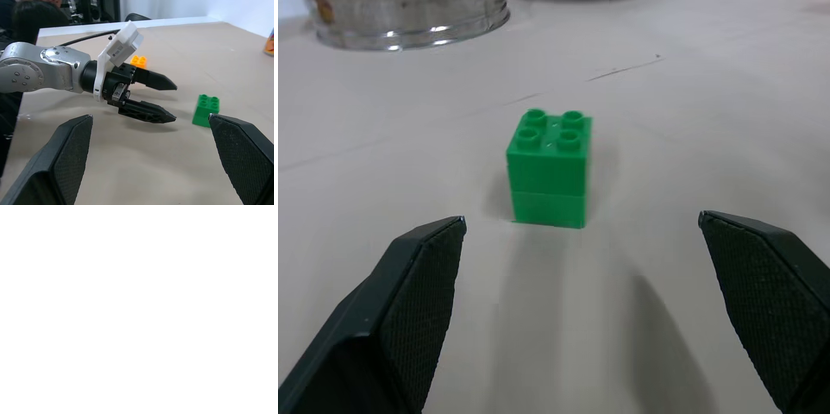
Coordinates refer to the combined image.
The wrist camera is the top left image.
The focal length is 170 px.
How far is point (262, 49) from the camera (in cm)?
50.2
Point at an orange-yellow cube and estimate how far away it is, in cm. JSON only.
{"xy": [137, 62], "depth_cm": 35.8}
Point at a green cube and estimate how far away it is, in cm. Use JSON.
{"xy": [205, 111], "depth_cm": 23.6}
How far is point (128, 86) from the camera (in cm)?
23.6
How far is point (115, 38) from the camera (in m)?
0.189
